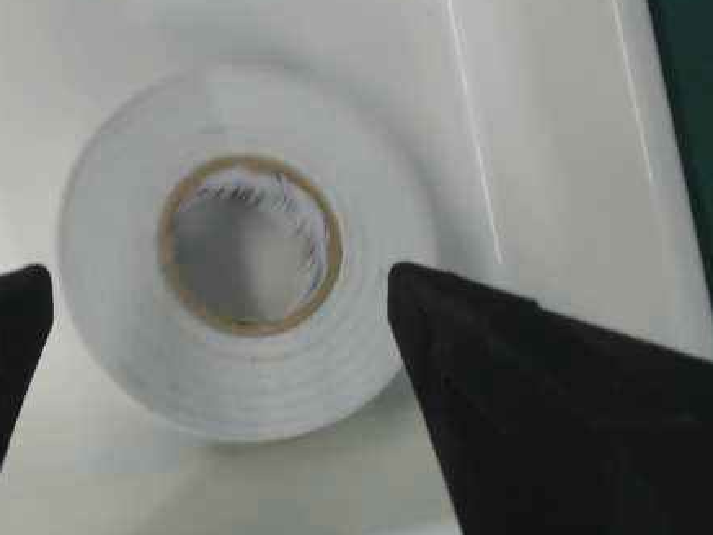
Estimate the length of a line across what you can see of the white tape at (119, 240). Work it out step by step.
Physical size ≈ 7.5 cm
Edges: (182, 428), (300, 78)
Size in pixels = √((300 - 182)² + (428 - 78)²) = 369 px
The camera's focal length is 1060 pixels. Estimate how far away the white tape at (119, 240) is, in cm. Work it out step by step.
Distance from the camera = focal length × physical size / size in pixels = 1060 × 7.5 / 369 = 21.5 cm
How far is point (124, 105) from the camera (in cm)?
21.1
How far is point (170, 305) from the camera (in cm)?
20.6
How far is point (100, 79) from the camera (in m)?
0.230
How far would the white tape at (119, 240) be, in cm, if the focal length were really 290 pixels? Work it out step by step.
Distance from the camera = focal length × physical size / size in pixels = 290 × 7.5 / 369 = 5.9 cm
